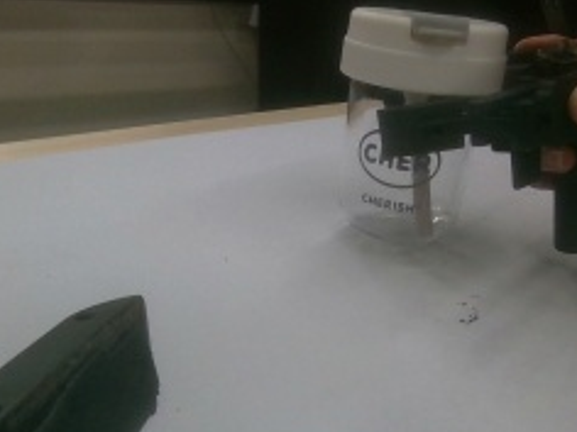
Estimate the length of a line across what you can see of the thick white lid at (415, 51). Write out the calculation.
Actual size: about 7.7 cm
Edge pixels: (345, 43), (505, 63)
Apparent size = sqrt((505 - 345)^2 + (63 - 43)^2) = 161 px
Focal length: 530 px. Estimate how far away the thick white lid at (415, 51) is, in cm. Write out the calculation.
Distance from the camera = focal length * actual size / apparent size = 530 * 7.7 / 161 = 25.3 cm
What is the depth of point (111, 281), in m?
0.249
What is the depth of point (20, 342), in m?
0.205
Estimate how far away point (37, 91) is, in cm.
137.8
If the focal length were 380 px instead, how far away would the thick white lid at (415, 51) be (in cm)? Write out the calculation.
Distance from the camera = focal length * actual size / apparent size = 380 * 7.7 / 161 = 18.2 cm
